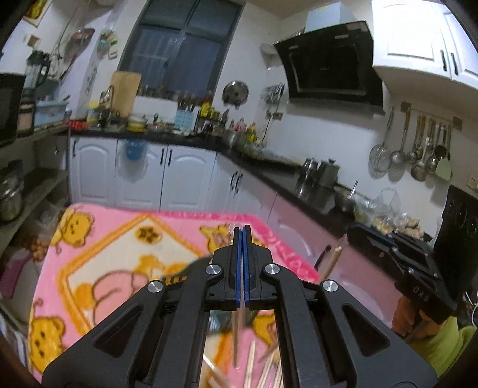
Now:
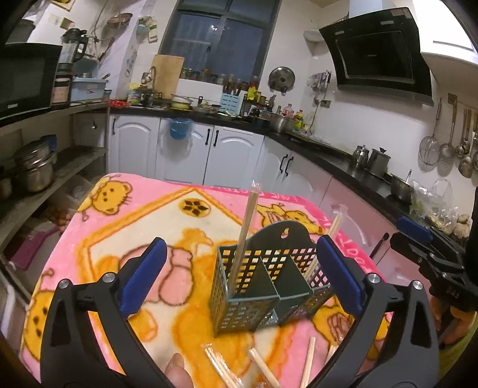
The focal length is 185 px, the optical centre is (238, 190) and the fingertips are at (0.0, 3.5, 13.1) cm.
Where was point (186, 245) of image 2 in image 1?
[143, 270]
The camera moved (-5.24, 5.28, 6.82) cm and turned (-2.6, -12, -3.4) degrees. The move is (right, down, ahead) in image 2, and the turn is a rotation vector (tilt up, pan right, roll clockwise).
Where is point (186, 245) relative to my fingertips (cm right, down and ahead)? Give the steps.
In image 1: (143, 270)
Lens distortion: too large to triangulate
Estimated depth: about 35.8 cm
Right of the camera: about -10.9 cm
Down from the camera: about 11.4 cm
Offset = (right, down, depth) - fingertips = (-10.9, 11.4, 35.8) - (0.0, 3.5, 13.1) = (-10.9, 7.9, 22.7) cm
Between the fingers? no
